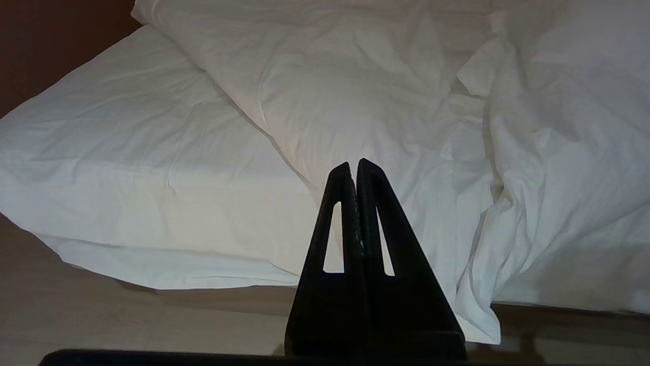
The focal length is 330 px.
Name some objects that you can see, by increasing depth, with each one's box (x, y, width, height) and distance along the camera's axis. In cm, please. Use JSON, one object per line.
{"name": "white blanket", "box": [456, 1, 194, 334], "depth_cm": 45.2}
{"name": "white bed", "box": [0, 1, 650, 342], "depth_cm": 50.9}
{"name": "white blanket", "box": [0, 26, 318, 262], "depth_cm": 52.4}

